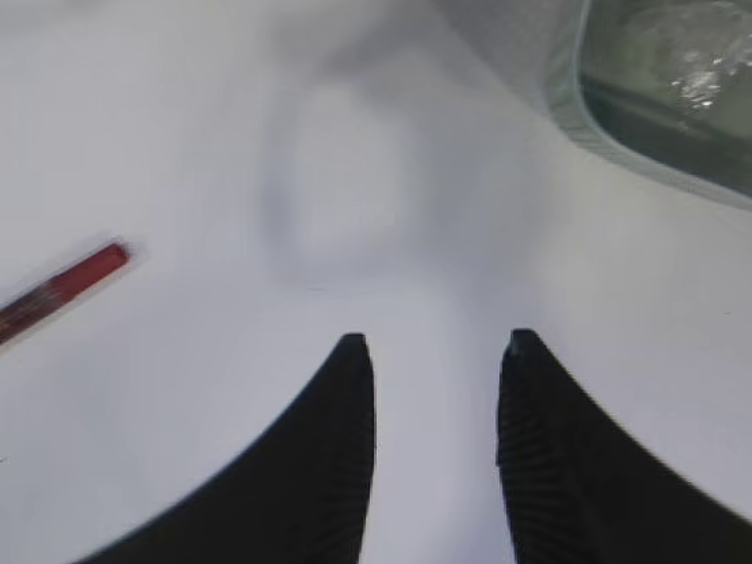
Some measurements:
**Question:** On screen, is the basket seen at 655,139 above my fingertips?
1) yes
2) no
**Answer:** 1

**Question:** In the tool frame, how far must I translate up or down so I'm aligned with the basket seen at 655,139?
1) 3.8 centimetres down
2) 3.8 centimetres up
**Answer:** 1

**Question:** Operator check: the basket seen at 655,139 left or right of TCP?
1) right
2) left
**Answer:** 1

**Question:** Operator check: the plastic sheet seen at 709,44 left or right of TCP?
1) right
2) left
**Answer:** 1

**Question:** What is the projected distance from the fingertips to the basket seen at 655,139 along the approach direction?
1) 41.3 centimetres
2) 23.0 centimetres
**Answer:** 2

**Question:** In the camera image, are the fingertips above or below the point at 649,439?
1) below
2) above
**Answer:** 2

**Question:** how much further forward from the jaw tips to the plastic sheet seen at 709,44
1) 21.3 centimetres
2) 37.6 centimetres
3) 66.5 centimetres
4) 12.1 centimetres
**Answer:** 1

